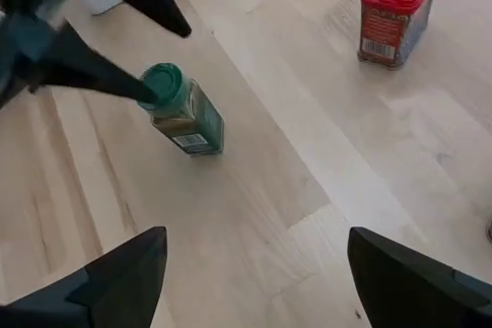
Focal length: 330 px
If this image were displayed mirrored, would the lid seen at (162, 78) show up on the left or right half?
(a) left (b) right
b
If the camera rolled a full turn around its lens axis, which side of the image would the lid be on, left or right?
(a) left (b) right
a
